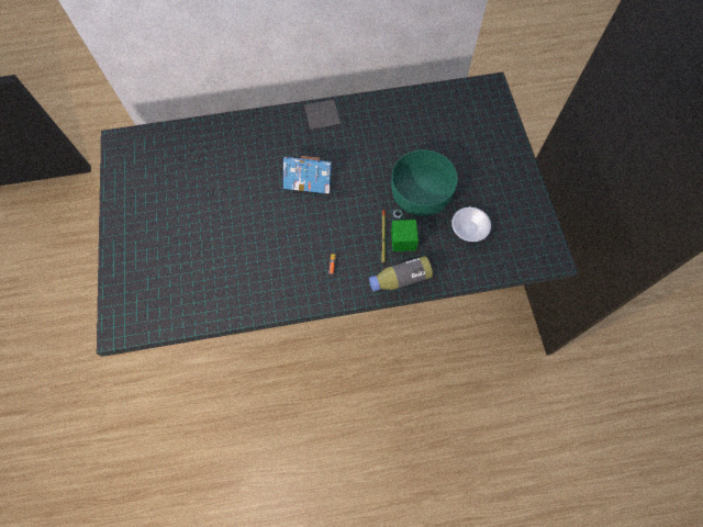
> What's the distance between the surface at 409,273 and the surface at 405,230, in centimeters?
roughly 10 cm
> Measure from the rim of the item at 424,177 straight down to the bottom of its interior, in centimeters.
roughly 5 cm
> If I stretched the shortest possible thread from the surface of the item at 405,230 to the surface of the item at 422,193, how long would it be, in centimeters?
roughly 3 cm
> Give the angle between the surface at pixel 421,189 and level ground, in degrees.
roughly 0°
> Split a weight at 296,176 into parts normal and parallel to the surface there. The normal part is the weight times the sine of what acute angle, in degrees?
roughly 36°
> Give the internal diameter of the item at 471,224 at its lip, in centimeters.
roughly 8 cm
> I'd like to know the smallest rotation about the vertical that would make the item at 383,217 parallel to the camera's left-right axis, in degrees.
roughly 88°
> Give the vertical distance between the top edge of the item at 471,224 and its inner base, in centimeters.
roughly 2 cm
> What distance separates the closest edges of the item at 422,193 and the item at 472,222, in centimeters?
roughly 3 cm
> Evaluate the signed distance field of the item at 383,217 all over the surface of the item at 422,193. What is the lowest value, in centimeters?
roughly 3 cm
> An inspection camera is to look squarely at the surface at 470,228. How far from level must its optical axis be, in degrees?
roughly 89°
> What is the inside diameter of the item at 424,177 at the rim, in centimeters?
roughly 14 cm
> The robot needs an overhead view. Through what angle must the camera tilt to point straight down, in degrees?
roughly 23°
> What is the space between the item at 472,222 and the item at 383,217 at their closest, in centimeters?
roughly 14 cm
